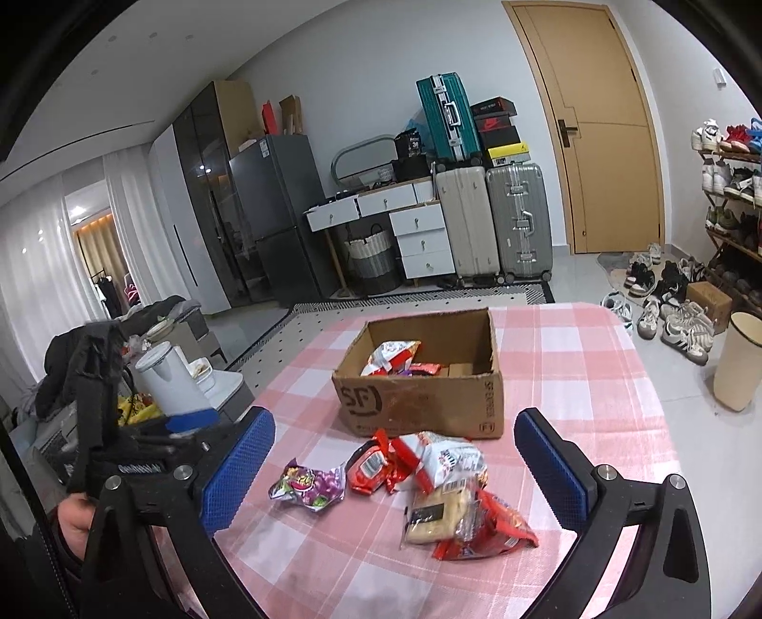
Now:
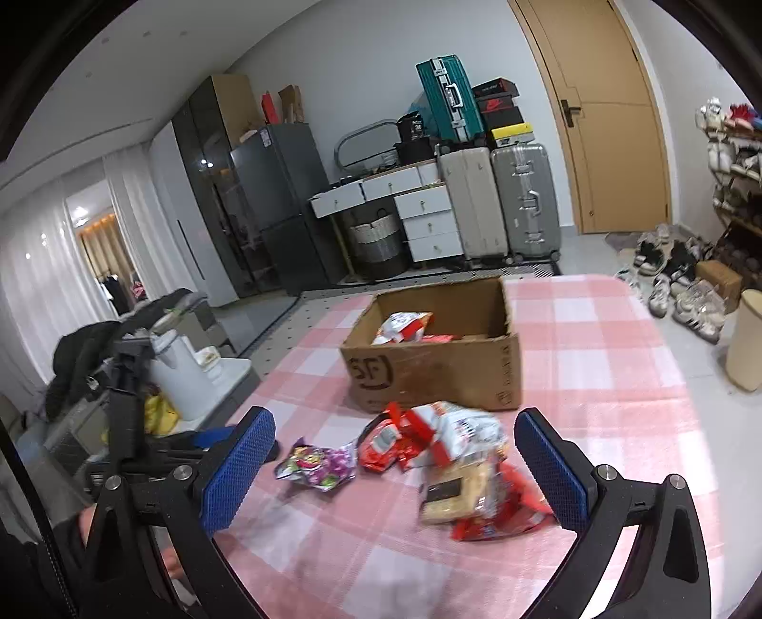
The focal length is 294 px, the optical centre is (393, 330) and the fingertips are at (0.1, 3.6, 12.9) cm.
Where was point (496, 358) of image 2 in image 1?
[480, 393]
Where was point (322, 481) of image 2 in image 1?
[313, 501]
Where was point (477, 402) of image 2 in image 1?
[461, 431]
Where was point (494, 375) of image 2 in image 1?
[478, 408]
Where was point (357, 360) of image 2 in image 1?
[348, 389]
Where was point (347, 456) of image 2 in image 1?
[337, 478]
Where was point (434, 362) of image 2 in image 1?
[420, 393]
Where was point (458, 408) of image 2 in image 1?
[442, 439]
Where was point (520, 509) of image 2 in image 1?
[495, 534]
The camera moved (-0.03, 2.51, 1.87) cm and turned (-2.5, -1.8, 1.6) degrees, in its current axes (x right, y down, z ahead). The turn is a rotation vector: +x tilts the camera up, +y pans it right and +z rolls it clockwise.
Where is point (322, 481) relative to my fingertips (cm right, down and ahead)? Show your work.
Same point in image 1: (313, 501)
Lens distortion: too large to triangulate
Depth by eye: about 29.8 cm
Right of the camera: about -8.2 cm
Down from the camera: about 17.4 cm
From the fingertips = (right, down, depth) - fingertips = (-8.2, 17.4, 29.8) - (0.1, 3.6, 12.9) = (-8.3, 13.8, 16.9) cm
Between the fingers? no
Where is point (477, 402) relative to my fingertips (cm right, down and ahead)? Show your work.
Same point in image 1: (461, 431)
Lens distortion: too large to triangulate
Depth by eye: about 35.4 cm
Right of the camera: about 10.7 cm
Down from the camera: about 9.2 cm
From the fingertips = (right, down, depth) - fingertips = (10.7, 9.2, 35.4) - (0.1, 3.6, 12.9) = (10.6, 5.6, 22.5) cm
Between the fingers? no
